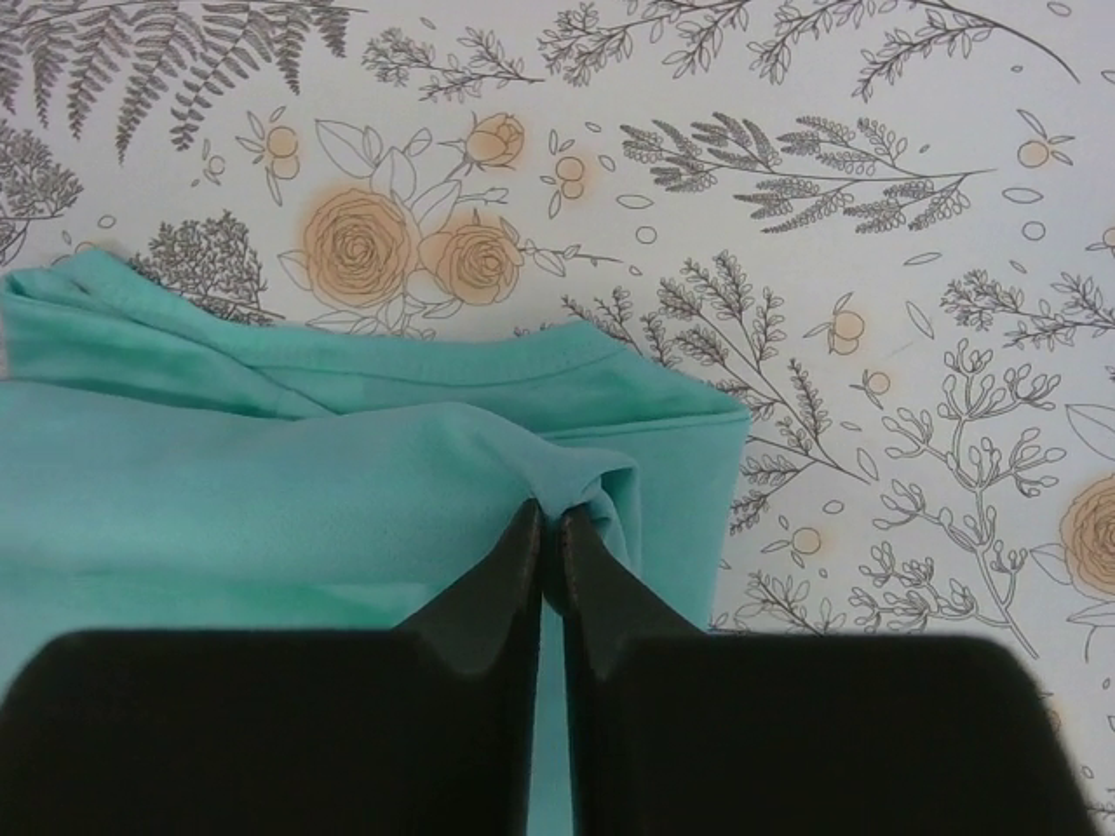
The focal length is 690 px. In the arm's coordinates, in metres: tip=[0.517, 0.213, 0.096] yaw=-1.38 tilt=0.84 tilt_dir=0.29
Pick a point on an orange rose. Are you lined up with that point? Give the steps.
Orange rose: at (361, 235)
Going straight down, the gripper lands at: (580, 474)
Error right in the picture ≈ -0.073 m
Error up in the picture ≈ 0.078 m
Picture right, in the arm's axes = (cos(yaw), sin(yaw)) = (cos(-1.38), sin(-1.38)) = (0.190, -0.982)
Picture up, in the arm's axes = (-sin(yaw), cos(yaw)) = (0.982, 0.190)
Move = error right × picture right + error up × picture up = -0.073 × (0.190, -0.982) + 0.078 × (0.982, 0.190) = (0.063, 0.087) m
Goal = tip + move = (0.517, 0.213) + (0.063, 0.087) = (0.580, 0.300) m
Length of the move = √(0.063² + 0.087²) = 0.107 m
Lined up (within 0.02 m)? 0.107 ≥ 0.02, so no
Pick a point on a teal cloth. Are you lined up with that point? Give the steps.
Teal cloth: at (206, 471)
Going straight down, the gripper lands at: (580, 474)
Error right in the picture ≈ -0.103 m
Error up in the picture ≈ 0.005 m
Picture right, in the arm's axes = (cos(yaw), sin(yaw)) = (cos(-1.38), sin(-1.38)) = (0.190, -0.982)
Picture up, in the arm's axes = (-sin(yaw), cos(yaw)) = (0.982, 0.190)
Move = error right × picture right + error up × picture up = -0.103 × (0.190, -0.982) + 0.005 × (0.982, 0.190) = (-0.015, 0.102) m
Goal = tip + move = (0.517, 0.213) + (-0.015, 0.102) = (0.502, 0.315) m
Length of the move = √((-0.015)² + 0.102²) = 0.103 m
Lined up (within 0.02 m)? 0.103 ≥ 0.02, so no
